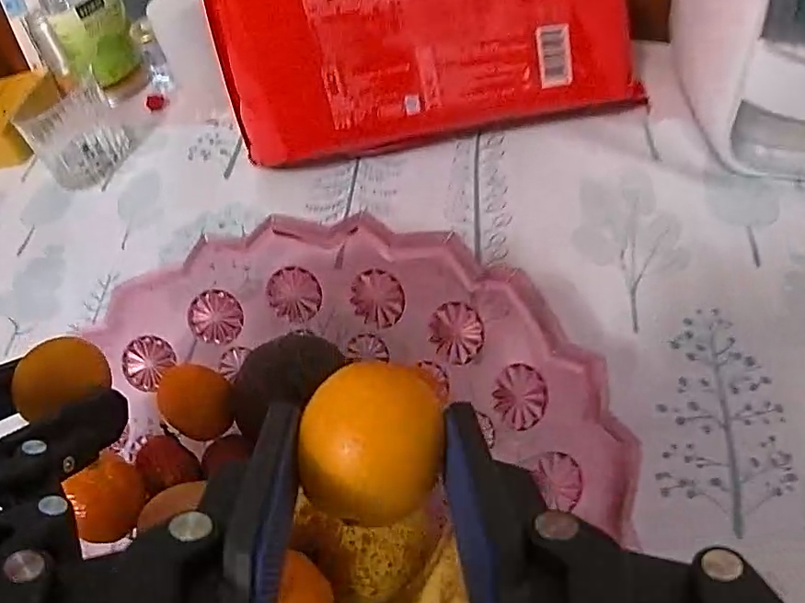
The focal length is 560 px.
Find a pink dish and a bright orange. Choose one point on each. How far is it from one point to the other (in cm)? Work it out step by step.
Pink dish: at (375, 280), depth ≈ 27.3 cm
Bright orange: at (370, 446), depth ≈ 10.4 cm
Offset in the image plane ≈ 2.9 cm
Depth offset = 27.3 − 10.4 = 16.9 cm
Distance = √(offset in the image plane² + depth offset²) = √(2.9² + 16.9²) = 17.1 cm
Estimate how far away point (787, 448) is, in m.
0.227
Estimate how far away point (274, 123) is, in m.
0.357
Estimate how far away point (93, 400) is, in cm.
15.5
